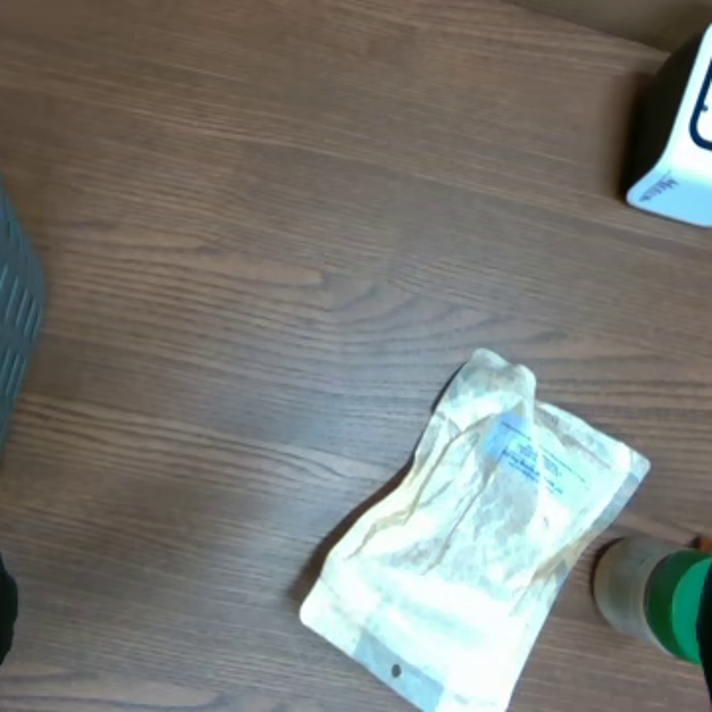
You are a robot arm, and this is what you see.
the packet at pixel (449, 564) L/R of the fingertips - Right.
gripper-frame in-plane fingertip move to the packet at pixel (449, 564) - 3 inches right; 9 inches down.
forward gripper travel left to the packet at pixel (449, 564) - 10 inches.
